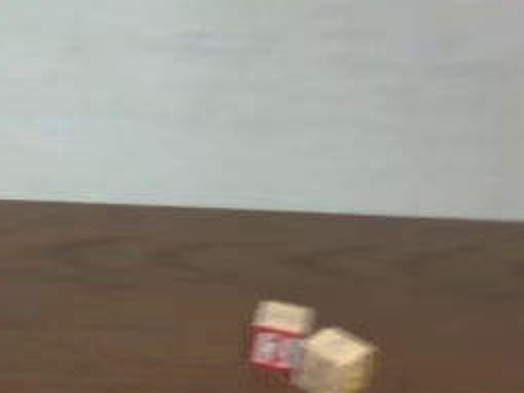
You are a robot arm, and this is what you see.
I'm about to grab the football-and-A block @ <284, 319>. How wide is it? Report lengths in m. Around 0.031 m
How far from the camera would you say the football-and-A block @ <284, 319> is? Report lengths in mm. Around 407 mm
